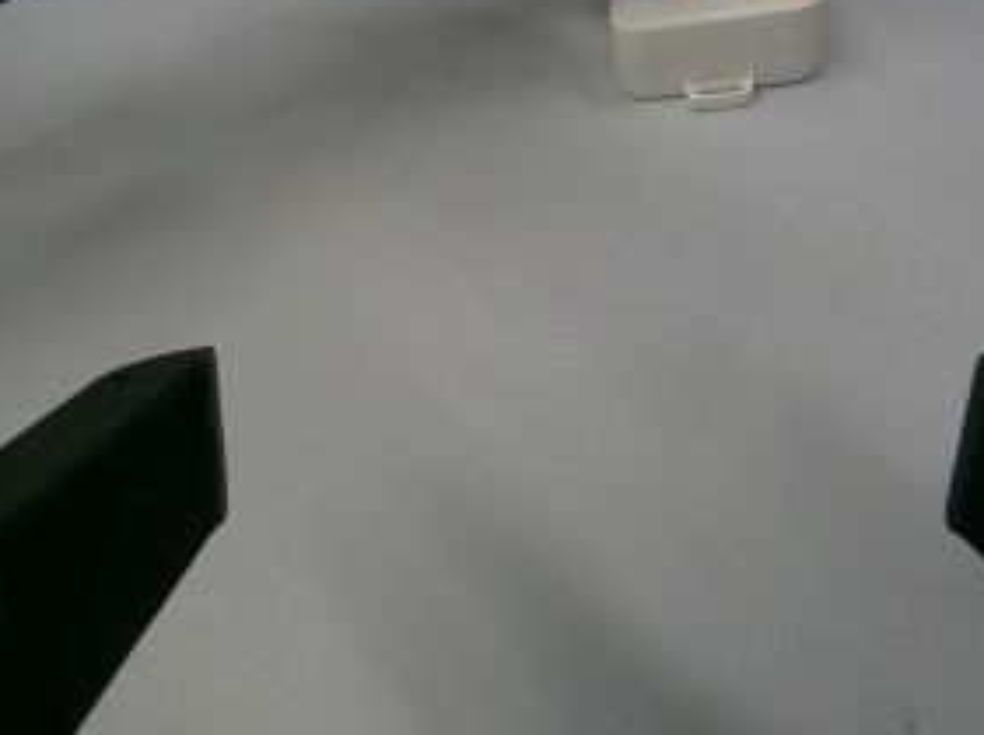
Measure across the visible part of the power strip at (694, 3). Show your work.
Physical size: about 6.8 cm
Opposite edges: (611, 3), (824, 3)
Size in the image = 824 - 611 = 213 px
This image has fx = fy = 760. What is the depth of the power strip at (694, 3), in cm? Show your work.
Distance from the camera = focal length * physical size / size in the image = 760 * 6.8 / 213 = 24.3 cm
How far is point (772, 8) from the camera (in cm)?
23.7
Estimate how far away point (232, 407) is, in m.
0.223
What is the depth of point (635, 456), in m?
0.183
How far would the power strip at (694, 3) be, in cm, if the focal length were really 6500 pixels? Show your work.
Distance from the camera = focal length * physical size / size in the image = 6500 * 6.8 / 213 = 207.5 cm
